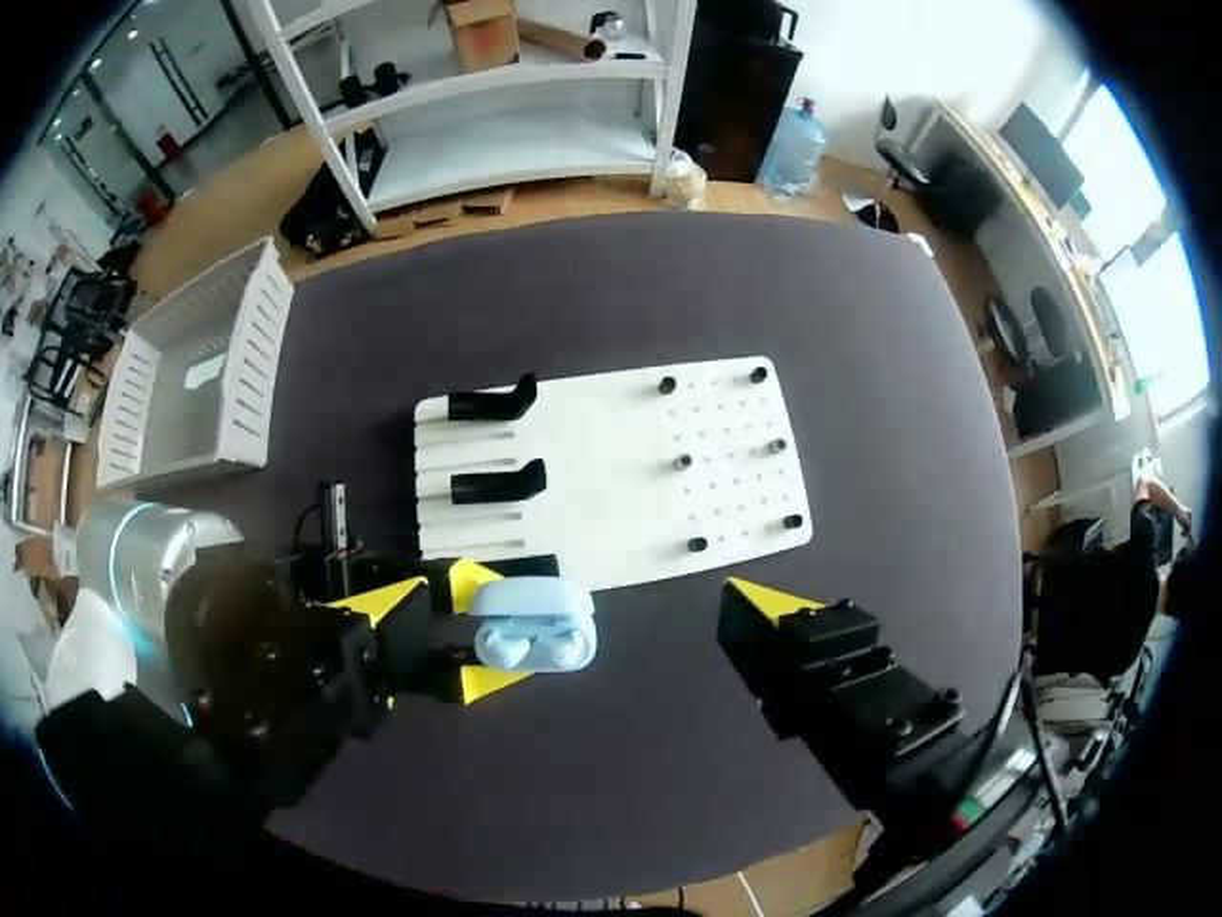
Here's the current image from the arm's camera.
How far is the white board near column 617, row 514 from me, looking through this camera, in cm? 28 cm
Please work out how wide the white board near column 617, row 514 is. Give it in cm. 16 cm
